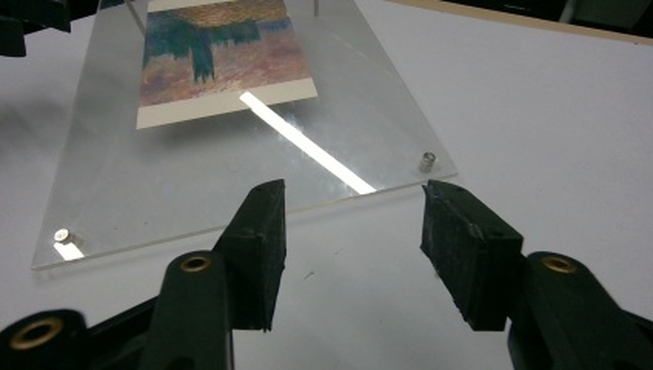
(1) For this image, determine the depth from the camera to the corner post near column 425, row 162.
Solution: 0.227 metres
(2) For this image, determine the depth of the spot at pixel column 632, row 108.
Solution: 0.260 metres
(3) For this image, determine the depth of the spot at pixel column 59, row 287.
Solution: 0.176 metres
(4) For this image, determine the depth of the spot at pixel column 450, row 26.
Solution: 0.392 metres
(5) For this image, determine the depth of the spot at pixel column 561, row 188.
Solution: 0.207 metres
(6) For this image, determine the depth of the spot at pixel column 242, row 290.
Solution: 0.075 metres
